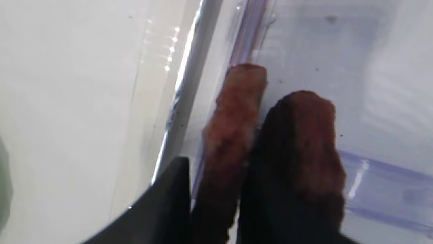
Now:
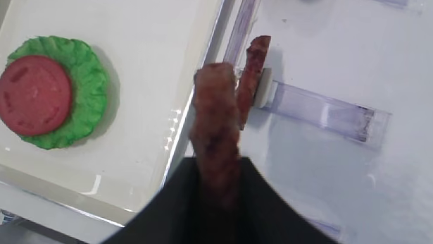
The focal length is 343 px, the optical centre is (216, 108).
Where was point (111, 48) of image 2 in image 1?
out of view
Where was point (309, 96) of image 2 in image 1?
[374, 166]
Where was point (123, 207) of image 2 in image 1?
out of view
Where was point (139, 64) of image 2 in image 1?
[39, 119]
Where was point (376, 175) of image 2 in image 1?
out of view
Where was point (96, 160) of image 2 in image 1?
out of view
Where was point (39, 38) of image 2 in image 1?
out of view
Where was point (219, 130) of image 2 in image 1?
moved
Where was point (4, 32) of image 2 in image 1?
out of view
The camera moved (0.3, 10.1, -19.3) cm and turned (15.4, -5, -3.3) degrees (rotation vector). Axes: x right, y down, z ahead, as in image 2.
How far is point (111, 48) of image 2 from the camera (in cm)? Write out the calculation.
Match in image 1: out of view, so can't triangulate
Depth by eye ≈ 38.8 cm
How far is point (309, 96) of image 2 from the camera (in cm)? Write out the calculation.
Match in image 1: (374, 166)
Lens distortion: small
Without the rotation = (374, 166) rotated by (-15.4, 5, 3.3) degrees = (422, 285)
Disparity in y = 285 - 96 = 189 px
Pixels from centre = 285 - 108 = 177 px
Depth = (focal length × move down - pixels from centre × move ahead) / disparity = (343 × 10.1 - 177 × (-19.3)) / 189 = (3464.3 - (-3416.1)) / 189 = 6880.4 / 189 = 36.4 cm
